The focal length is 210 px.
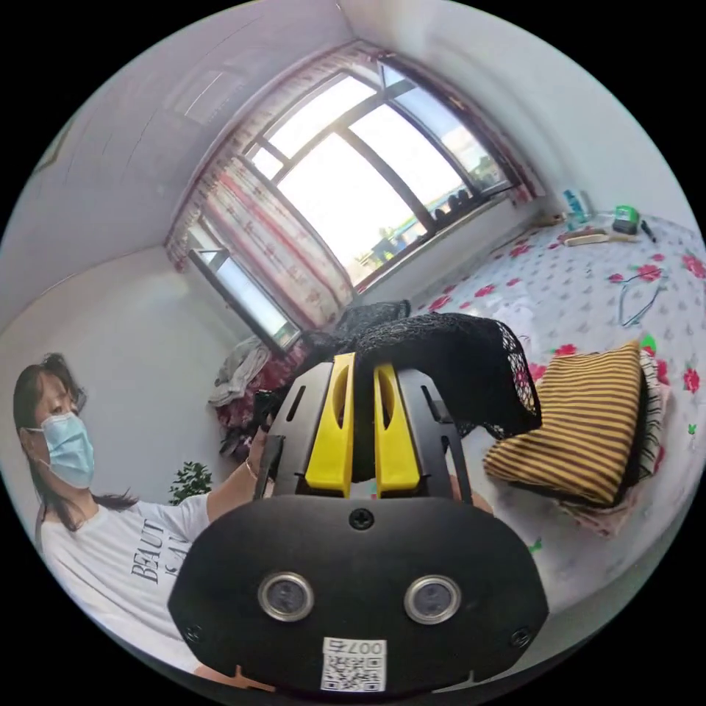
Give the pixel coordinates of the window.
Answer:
[368, 191]

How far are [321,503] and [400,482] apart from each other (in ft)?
0.083

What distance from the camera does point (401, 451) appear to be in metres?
0.067

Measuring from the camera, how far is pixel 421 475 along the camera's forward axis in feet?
0.196

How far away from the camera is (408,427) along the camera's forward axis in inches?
2.96

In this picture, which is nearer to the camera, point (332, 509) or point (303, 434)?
point (332, 509)

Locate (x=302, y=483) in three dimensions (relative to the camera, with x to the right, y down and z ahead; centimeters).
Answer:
(-1.7, 4.0, 6.0)

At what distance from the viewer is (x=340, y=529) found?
0.042 metres

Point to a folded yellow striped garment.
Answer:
(581, 434)

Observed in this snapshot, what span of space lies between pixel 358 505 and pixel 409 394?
52mm

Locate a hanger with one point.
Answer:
(636, 301)

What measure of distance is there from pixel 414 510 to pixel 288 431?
52 millimetres

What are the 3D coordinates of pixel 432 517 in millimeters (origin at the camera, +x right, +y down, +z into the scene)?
(20, 41, 43)

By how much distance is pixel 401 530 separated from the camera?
4.1cm

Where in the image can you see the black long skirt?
[448,360]

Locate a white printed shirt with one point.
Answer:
(125,559)

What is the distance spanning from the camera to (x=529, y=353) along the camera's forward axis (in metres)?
0.577

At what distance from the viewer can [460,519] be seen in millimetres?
41

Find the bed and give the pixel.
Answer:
(588, 287)

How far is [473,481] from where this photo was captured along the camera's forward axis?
42.6 centimetres
